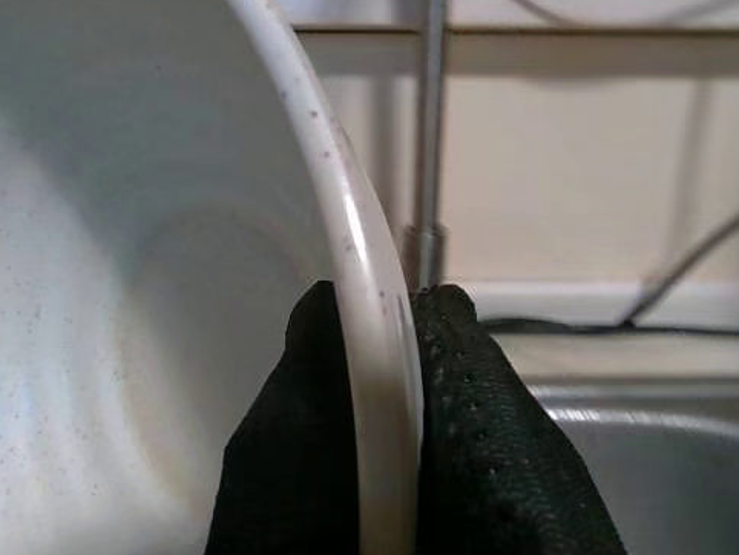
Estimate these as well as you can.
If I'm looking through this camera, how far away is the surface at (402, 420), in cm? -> Approx. 6.1 cm
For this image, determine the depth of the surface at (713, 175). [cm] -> Approx. 41.7 cm
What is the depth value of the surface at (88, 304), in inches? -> Approx. 6.0 in
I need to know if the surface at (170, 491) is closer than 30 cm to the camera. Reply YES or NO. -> YES
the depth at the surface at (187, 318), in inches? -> Approx. 5.7 in
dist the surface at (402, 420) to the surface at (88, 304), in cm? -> Approx. 11.7 cm
